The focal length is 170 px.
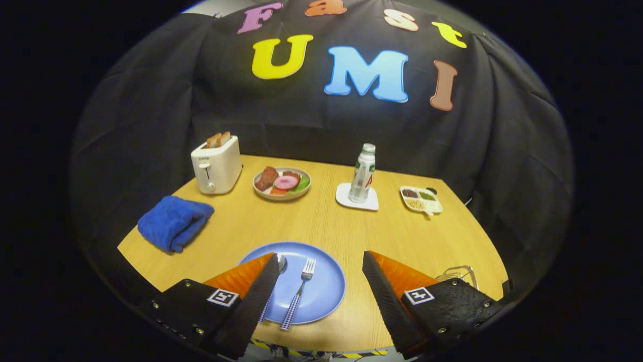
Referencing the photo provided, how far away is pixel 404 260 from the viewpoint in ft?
1.01

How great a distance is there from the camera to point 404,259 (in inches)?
12.17

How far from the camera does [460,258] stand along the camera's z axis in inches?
11.27

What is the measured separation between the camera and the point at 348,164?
70.7 centimetres
